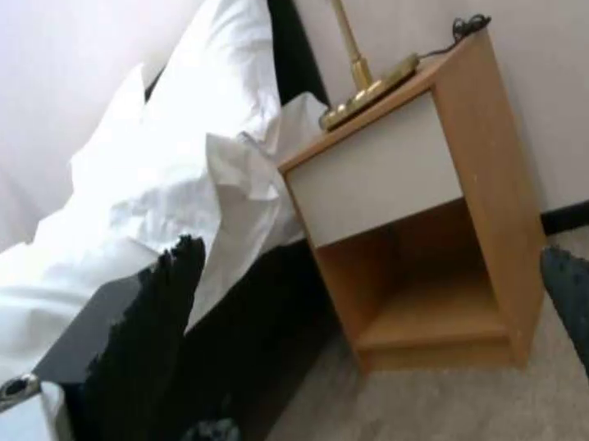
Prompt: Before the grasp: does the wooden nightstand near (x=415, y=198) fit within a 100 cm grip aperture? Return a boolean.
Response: True

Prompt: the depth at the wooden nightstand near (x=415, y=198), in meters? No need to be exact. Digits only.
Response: 0.72

